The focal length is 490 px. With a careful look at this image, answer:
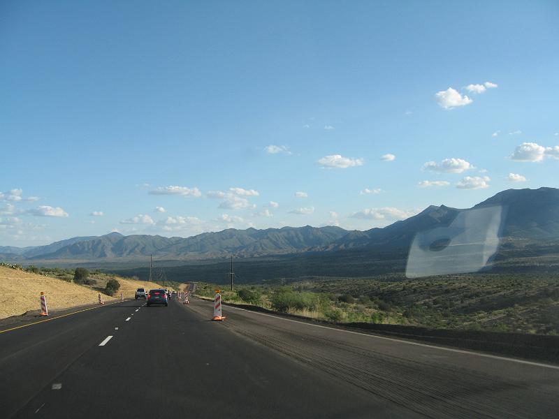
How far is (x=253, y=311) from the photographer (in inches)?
1293

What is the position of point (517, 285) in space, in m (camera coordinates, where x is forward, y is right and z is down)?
(43.91, 21.26, 6.77)

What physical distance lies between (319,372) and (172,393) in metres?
3.08

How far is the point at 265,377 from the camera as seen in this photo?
9266 millimetres

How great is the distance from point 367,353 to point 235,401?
570 centimetres

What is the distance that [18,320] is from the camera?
973 inches

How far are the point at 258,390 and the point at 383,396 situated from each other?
204 cm

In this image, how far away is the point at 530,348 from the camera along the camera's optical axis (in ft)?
39.6

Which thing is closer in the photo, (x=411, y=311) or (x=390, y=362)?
(x=390, y=362)

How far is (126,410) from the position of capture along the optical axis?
6961 millimetres

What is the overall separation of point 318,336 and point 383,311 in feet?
87.1

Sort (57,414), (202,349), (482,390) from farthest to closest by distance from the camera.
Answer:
(202,349) → (482,390) → (57,414)

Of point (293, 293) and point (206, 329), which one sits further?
point (293, 293)

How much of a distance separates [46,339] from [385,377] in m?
11.2

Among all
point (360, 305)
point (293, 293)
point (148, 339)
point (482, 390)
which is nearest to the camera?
point (482, 390)

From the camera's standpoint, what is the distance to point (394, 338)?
15961mm

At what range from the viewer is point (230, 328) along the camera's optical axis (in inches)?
764

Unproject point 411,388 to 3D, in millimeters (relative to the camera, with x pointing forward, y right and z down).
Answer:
(8211, 2212, 2994)

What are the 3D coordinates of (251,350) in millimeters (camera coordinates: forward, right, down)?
(12828, -720, 3693)

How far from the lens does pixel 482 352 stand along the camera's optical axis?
1247 centimetres

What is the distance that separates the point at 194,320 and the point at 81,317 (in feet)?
22.0

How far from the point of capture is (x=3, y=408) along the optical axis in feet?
23.2

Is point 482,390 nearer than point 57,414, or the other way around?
point 57,414
